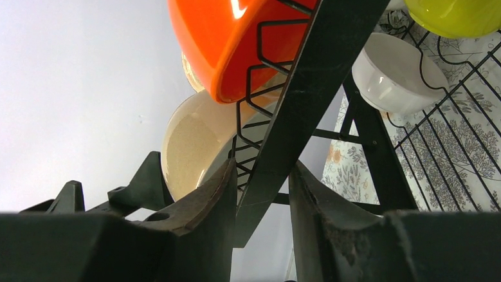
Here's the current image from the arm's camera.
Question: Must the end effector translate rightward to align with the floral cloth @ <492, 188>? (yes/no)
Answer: Yes.

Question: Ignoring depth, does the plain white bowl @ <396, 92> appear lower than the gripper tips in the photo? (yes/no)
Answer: No.

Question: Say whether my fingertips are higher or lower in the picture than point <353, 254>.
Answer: In the picture, the fingertips appear higher than point <353, 254>.

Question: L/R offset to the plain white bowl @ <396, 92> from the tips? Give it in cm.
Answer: About 13.6 cm to the right, I think.

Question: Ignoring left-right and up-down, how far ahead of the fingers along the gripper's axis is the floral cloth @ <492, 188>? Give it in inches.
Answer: 1.7 in along the approach axis.

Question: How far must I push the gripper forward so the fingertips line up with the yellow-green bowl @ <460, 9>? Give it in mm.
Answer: Something like 145 mm.

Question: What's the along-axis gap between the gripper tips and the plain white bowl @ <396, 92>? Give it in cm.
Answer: The plain white bowl @ <396, 92> is 13.3 cm ahead.

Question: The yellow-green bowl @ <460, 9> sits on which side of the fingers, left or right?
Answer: From what I can see, right.

